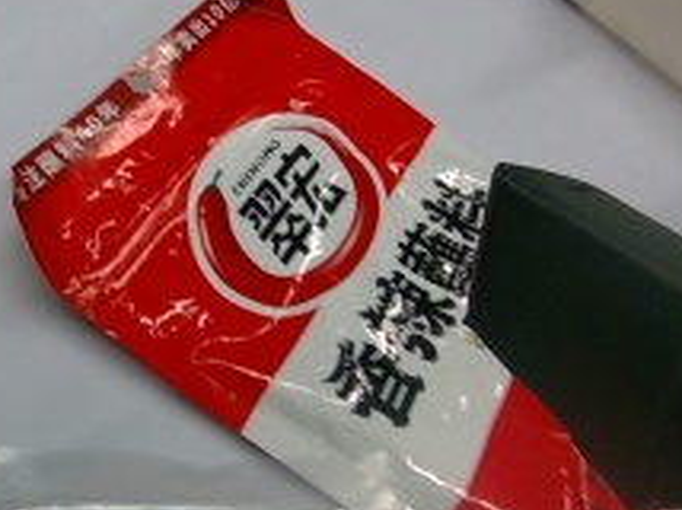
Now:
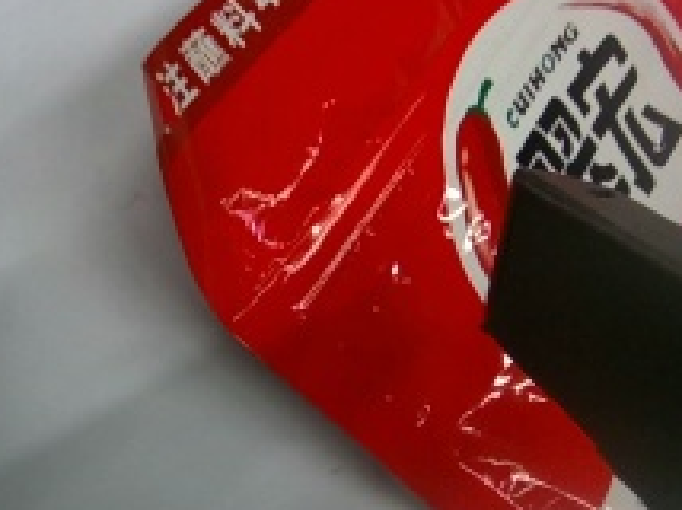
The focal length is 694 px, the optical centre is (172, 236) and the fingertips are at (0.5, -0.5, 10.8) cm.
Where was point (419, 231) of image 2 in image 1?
[179, 248]
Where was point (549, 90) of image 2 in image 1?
[261, 175]
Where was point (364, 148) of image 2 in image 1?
[144, 207]
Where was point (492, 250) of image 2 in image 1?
[216, 257]
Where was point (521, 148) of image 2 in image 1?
[241, 206]
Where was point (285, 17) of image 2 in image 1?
[95, 143]
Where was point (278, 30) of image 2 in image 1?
[92, 150]
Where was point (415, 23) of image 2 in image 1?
[175, 143]
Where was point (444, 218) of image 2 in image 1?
[190, 241]
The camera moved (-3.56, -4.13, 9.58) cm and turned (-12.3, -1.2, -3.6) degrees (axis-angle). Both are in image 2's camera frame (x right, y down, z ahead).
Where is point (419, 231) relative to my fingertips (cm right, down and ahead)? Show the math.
Match in image 1: (179, 248)
Lens distortion: small
With the camera's turn undone = (179, 248) rotated by (12.3, 1.2, 3.6) degrees = (198, 98)
Shift in x = 198 - 419 = -221 px
Pixels from centre = 198 - 172 = 26 px
Depth = (focal length · move right - pixels from centre · move ahead) / shift = (694 · (-3.56) - 26 · 9.58) / (-221) = (-2470.64 - 249.08) / (-221) = -2719.72 / (-221) = 12.3 cm
Right of the camera = (x - centre x) · depth / focal length = (419 - 172) · 12.3 / 694 = 4.4 cm
Down from the camera = (y - centre y) · depth / focal length = (231 - 236) · 12.3 / 694 = -0.1 cm
Offset = (right, down, depth) - fingertips = (4.4, -0.1, 12.3) - (0.5, -0.5, 10.8) = (3.9, 0.4, 1.5) cm
Would the fingertips close on that exact spot? maybe
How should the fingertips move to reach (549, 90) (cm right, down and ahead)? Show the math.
Match in image 1: (261, 175)
Lens distortion: small
With the camera's turn undone = (261, 175) rotated by (12.3, 1.2, 3.6) degrees = (289, 26)
Shift in x = 289 - 549 = -260 px
Pixels from centre = 289 - 172 = 117 px
Depth = (focal length · move right - pixels from centre · move ahead) / shift = (694 · (-3.56) - 117 · 9.58) / (-260) = (-2470.64 - 1120.86) / (-260) = -3591.5 / (-260) = 13.8 cm
Right of the camera = (x - centre x) · depth / focal length = (549 - 172) · 13.8 / 694 = 7.5 cm
Down from the camera = (y - centre y) · depth / focal length = (90 - 236) · 13.8 / 694 = -2.9 cm
Offset = (right, down, depth) - fingertips = (7.5, -2.9, 13.8) - (0.5, -0.5, 10.8) = (7.0, -2.4, 3.0) cm
Would the fingertips close on that exact spot? no
